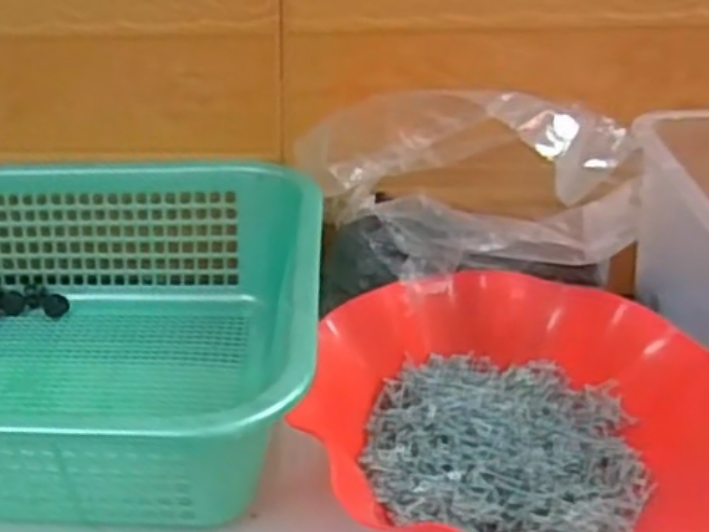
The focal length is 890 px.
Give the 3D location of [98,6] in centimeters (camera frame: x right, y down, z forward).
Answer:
(-16.9, -16.9, 58.6)

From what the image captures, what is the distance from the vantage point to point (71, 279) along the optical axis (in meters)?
0.66

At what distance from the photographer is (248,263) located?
0.65 metres

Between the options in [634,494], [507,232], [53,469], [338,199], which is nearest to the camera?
[53,469]

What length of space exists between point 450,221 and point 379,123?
88 mm

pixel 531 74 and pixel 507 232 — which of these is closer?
pixel 507 232

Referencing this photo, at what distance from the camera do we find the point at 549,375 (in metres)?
0.55

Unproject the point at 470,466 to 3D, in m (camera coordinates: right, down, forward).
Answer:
(0.063, 0.110, 0.489)

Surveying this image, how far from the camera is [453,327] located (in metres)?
0.57

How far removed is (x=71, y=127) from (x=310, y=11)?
0.19m

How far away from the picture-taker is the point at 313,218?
0.56 meters

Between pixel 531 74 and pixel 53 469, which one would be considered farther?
pixel 531 74

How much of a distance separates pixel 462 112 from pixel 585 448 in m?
0.23

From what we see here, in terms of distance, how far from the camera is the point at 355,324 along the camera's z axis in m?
0.54

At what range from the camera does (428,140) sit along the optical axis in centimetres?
61.0

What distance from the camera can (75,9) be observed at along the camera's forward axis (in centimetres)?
58.8

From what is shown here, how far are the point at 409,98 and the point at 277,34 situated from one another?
97mm

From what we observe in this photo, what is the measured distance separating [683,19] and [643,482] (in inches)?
11.52

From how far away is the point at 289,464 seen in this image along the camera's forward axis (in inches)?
19.99

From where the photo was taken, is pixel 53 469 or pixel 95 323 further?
pixel 95 323

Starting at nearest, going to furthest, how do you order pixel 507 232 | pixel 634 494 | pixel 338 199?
pixel 634 494
pixel 507 232
pixel 338 199

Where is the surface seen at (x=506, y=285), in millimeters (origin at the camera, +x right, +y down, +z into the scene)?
(92, 13, 573)

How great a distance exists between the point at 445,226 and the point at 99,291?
27.1 centimetres
